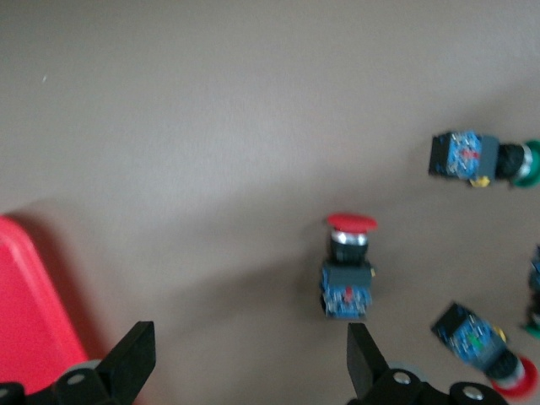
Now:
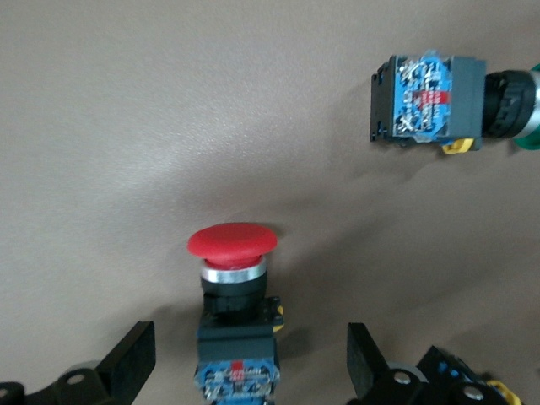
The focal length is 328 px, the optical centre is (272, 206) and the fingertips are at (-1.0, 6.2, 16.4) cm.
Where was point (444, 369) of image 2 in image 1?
[461, 314]
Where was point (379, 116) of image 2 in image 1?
[438, 161]
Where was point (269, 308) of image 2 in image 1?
[365, 264]
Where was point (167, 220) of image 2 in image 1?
[306, 206]
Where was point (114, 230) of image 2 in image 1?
[266, 210]
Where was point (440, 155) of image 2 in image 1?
[469, 186]
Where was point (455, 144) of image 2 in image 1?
[478, 181]
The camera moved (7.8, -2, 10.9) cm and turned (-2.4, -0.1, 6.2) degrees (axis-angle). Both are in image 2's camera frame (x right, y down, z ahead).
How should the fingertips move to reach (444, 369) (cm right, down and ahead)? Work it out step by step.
Same point in image 1: (461, 314)
Lens distortion: small
Corrected for the turn = (461, 314) rotated by (2.4, 0.1, -6.2) degrees = (469, 278)
Disparity in y = 278 - 369 = -91 px
Pixels from centre = 278 - 206 = 72 px
Depth = (focal length * move down - pixels from centre * move ahead) / disparity = (328 * (-2) - 72 * 10.9) / (-91) = (-656 - 784.8) / (-91) = -1440.8 / (-91) = 15.8 cm
Right of the camera: about 8.4 cm
Down from the camera: about 8.0 cm
From the fingertips = (right, down, depth) - fingertips = (8.4, 8.0, 15.8) - (-1.0, 6.2, 16.4) = (9.4, 1.8, -0.6) cm
Between the fingers? no
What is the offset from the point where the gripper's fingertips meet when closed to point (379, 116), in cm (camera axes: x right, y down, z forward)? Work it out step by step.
Same point in image 1: (438, 161)
Lens distortion: small
Corrected for the turn = (438, 161) rotated by (2.4, 0.1, -6.2) degrees = (433, 129)
Disparity in x = 433 - 379 = 54 px
Pixels from centre = 433 - 272 = 161 px
Depth = (focal length * move right - pixels from centre * move ahead) / disparity = (328 * 7.8 - 161 * 10.9) / 54 = (2558.4 - 1754.9) / 54 = 803.5 / 54 = 14.9 cm
Right of the camera = (x - centre x) * depth / focal length = (379 - 272) * 14.9 / 328 = 4.9 cm
Down from the camera = (y - centre y) * depth / focal length = (116 - 206) * 14.9 / 328 = -4.1 cm
From the fingertips = (right, down, depth) - fingertips = (4.9, -4.1, 14.9) - (-1.0, 6.2, 16.4) = (5.9, -10.3, -1.5) cm
Between the fingers? no
